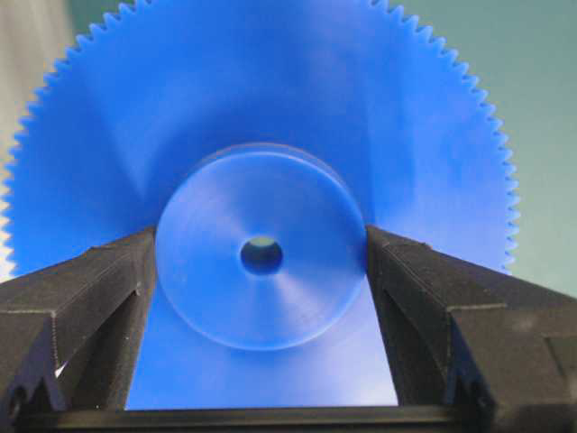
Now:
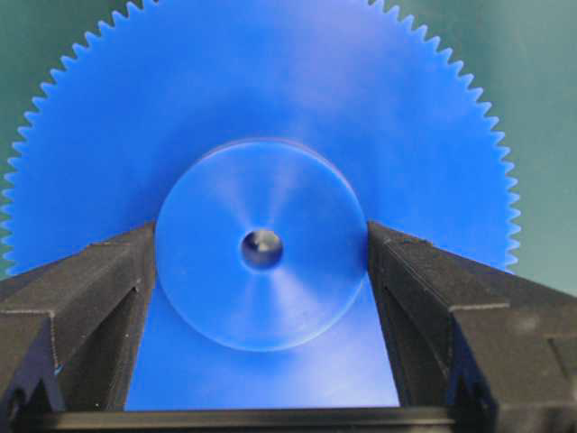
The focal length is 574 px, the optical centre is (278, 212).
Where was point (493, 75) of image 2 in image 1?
out of view
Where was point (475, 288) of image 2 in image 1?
on the gripper
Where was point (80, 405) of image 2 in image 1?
on the gripper
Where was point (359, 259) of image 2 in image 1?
moved
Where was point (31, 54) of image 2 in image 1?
out of view
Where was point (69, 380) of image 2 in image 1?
on the gripper
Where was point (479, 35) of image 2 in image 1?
out of view
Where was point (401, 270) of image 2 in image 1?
on the gripper
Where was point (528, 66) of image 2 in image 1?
out of view
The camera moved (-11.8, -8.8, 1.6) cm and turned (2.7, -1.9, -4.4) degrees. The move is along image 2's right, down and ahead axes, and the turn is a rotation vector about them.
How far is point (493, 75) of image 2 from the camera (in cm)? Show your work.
In image 1: out of view, so can't triangulate
Depth ≈ 24.1 cm
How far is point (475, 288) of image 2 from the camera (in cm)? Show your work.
In image 1: it moves with the camera, so can't triangulate
Depth ≈ 10.6 cm
